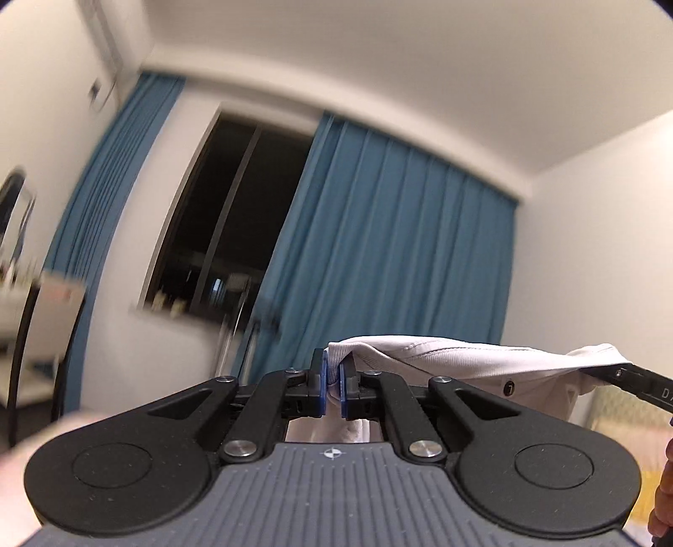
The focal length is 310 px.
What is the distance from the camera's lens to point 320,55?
1.566m

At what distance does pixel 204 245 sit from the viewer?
1.839 metres

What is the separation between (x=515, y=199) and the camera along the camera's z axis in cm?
212.2

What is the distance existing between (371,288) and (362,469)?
1.833 meters

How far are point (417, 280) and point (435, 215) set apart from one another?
47.3 cm

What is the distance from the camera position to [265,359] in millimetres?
1658

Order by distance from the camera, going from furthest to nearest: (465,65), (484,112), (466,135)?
(466,135), (484,112), (465,65)

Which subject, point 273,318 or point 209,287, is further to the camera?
point 209,287

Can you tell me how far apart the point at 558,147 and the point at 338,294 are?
5.997 feet

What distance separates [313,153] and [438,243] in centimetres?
98.9

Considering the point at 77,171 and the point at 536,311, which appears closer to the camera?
the point at 77,171

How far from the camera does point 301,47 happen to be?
152.3 cm

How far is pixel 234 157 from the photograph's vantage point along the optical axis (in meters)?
1.926

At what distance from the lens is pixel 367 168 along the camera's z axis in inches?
75.53

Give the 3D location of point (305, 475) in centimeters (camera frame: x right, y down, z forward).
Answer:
(-0.5, 3.7, 5.2)

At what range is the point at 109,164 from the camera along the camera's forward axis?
1510mm

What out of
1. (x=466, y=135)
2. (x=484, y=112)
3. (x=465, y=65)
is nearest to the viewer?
(x=465, y=65)

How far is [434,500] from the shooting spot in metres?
0.045

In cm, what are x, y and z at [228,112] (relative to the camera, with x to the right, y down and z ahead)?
(-71.2, -116.7, 187.3)

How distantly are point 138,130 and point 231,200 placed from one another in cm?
82.7

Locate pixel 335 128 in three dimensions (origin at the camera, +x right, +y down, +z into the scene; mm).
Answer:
(22, -1017, 1920)

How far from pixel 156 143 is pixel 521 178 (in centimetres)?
264.4
